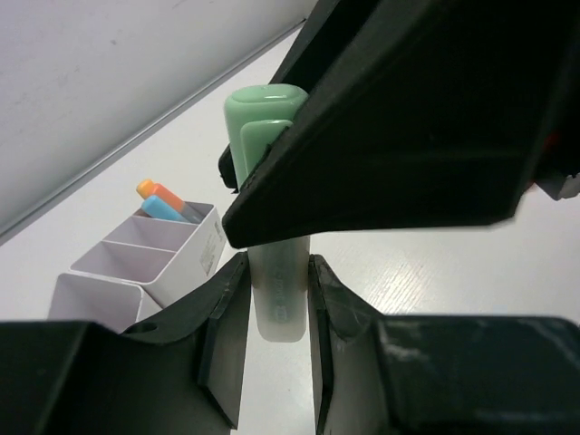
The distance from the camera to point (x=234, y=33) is 769 millimeters.
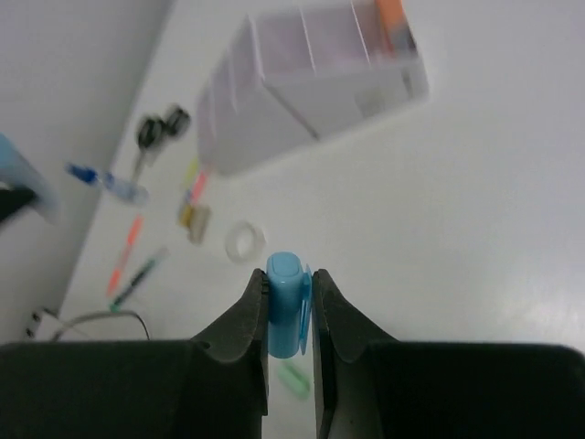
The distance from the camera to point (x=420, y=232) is 371 millimeters.
